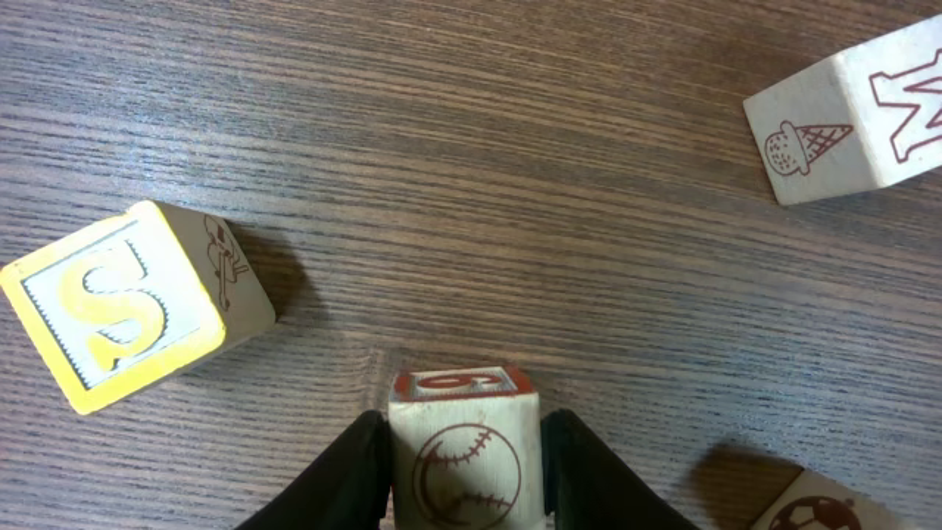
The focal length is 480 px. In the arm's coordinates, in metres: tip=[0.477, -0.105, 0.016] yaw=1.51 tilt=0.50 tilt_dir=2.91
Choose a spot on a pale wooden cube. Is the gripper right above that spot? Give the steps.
Pale wooden cube: at (462, 411)
Where the gripper would land: (467, 435)
Gap right in the image ≈ -0.001 m
Gap up in the image ≈ 0.006 m
Image right, in the arm's axes = (cos(yaw), sin(yaw)) = (cos(1.51), sin(1.51)) = (0.061, 0.998)
Image up, in the arm's axes = (-sin(yaw), cos(yaw)) = (-0.998, 0.061)
Move = gap right × image right + gap up × image up = -0.001 × (0.061, 0.998) + 0.006 × (-0.998, 0.061) = (-0.006, -0.001) m
Target = tip + move = (0.477, -0.105) + (-0.006, -0.001) = (0.471, -0.106) m
Distance to move = √((-0.006)² + (-0.001)²) = 0.006 m
Lined up (within 0.02 m)? 0.006 < 0.02, so yes
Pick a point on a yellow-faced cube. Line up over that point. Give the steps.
Yellow-faced cube: at (139, 296)
Where the gripper would land: (467, 435)
Gap right in the image ≈ -0.061 m
Gap up in the image ≈ 0.027 m
Image right, in the arm's axes = (cos(yaw), sin(yaw)) = (cos(1.51), sin(1.51)) = (0.061, 0.998)
Image up, in the arm's axes = (-sin(yaw), cos(yaw)) = (-0.998, 0.061)
Move = gap right × image right + gap up × image up = -0.061 × (0.061, 0.998) + 0.027 × (-0.998, 0.061) = (-0.031, -0.059) m
Target = tip + move = (0.477, -0.105) + (-0.031, -0.059) = (0.446, -0.164) m
Distance to move = √((-0.031)² + (-0.059)²) = 0.067 m
Already lined up (within 0.02 m)? 0.067 ≥ 0.02, so no
